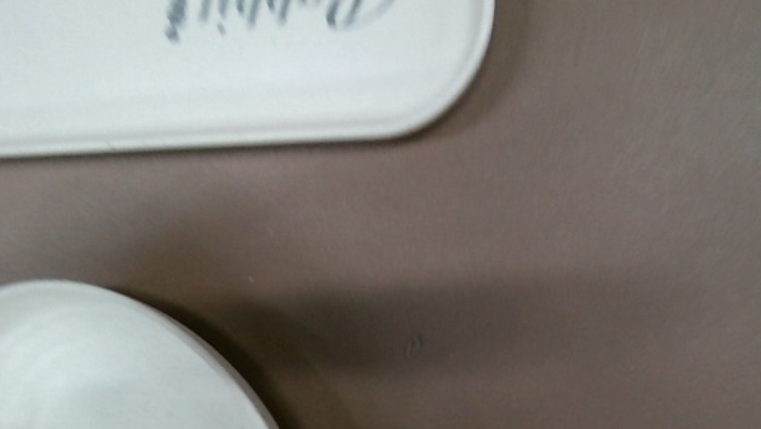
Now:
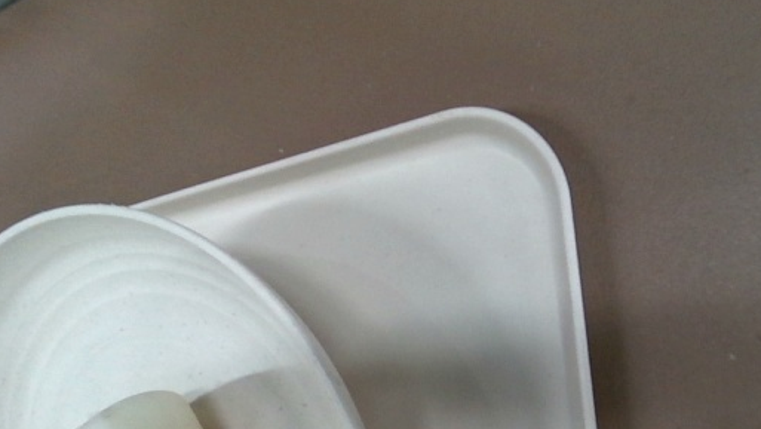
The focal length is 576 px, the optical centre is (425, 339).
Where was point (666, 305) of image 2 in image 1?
out of view
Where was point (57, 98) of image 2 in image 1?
out of view
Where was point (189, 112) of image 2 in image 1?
out of view
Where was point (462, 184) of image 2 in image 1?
out of view
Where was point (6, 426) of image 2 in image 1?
out of view
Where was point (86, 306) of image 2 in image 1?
out of view
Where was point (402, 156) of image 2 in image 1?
out of view
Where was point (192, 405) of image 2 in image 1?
out of view
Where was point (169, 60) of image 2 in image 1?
out of view
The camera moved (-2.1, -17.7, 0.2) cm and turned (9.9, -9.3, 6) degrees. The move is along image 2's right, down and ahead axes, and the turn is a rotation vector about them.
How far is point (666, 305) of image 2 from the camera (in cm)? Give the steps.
Same point in image 1: out of view, so can't triangulate
Depth ≈ 16.2 cm
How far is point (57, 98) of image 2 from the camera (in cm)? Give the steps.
Same point in image 1: out of view, so can't triangulate
Depth ≈ 26.5 cm
